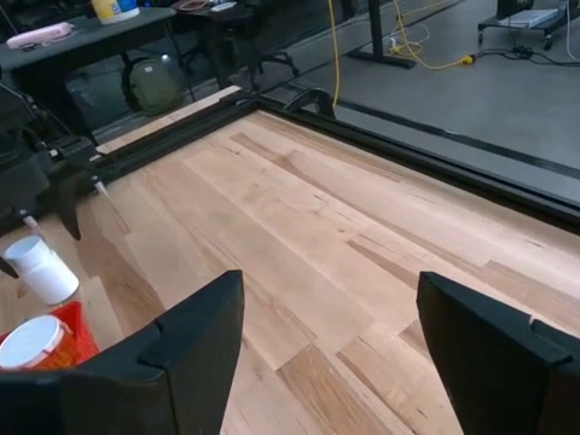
Q: If the camera panned left, would the white cap at (33, 340)'s distance from the centre of the view grow?
A: No.
Q: If you read the photo like a line of Hebrew text, does the red basket at (68, 313) come after or before the middle?
A: After.
Q: Which edge of the photo, right or left, is the white cap at (33, 340) farther from?
A: Right.
